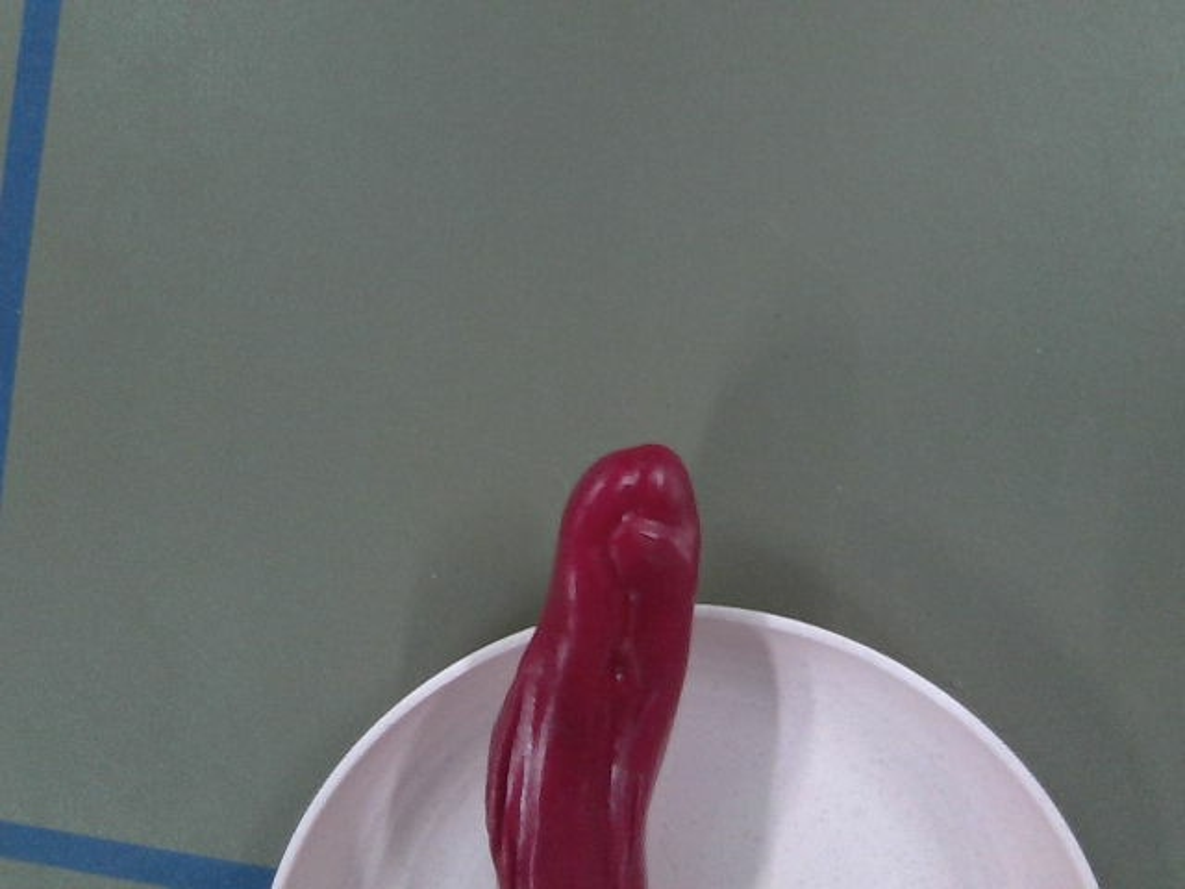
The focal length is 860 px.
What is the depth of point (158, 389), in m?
0.228
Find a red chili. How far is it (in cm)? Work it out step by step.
Position in the image: (578, 745)
Endpoints: (522, 655), (682, 686)
Span in the image = sqrt((682 - 522)^2 + (686 - 655)^2) = 163 px
Real span ≈ 3.2 cm
Depth = focal length * real span / span in the image = 860 * 3.2 / 163 = 16.9 cm
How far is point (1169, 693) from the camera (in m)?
0.212
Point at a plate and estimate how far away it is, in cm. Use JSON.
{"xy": [821, 767], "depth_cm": 20.9}
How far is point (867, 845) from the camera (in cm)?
21.0
